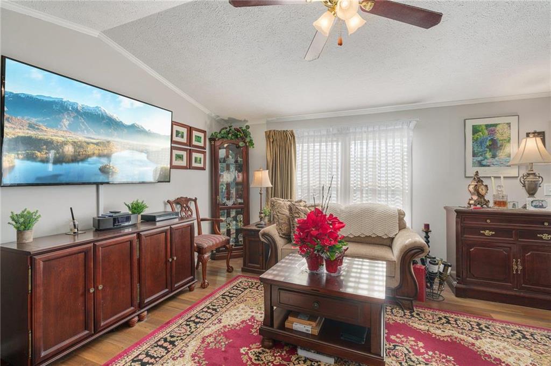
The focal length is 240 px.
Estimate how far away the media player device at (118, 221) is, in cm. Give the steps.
Edge pixels: (92, 223), (138, 217)
Physical size ≈ 41.8 cm
Apparent size = √((138 − 92)² + (223 − 217)²) = 46 px
Depth = focal length × physical size / apparent size = 240 × 41.8 / 46 = 218.1 cm
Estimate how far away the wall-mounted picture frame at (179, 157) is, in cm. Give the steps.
Edge pixels: (179, 147), (179, 168)
Physical size ≈ 28.4 cm
Apparent size = 168 − 147 = 21 px
Depth = focal length × physical size / apparent size = 240 × 28.4 / 21 = 324.6 cm
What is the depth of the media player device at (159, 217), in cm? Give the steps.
Edge pixels: (140, 219), (179, 214)
Physical size ≈ 42.3 cm
Apparent size = √((179 − 140)² + (219 − 214)²) = 39 px
Depth = focal length × physical size / apparent size = 240 × 42.3 / 39 = 260.3 cm
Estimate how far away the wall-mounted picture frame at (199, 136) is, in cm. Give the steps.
Edge pixels: (198, 128), (198, 148)
Physical size ≈ 27.8 cm
Apparent size = 148 − 128 = 20 px
Depth = focal length × physical size / apparent size = 240 × 27.8 / 20 = 333.6 cm
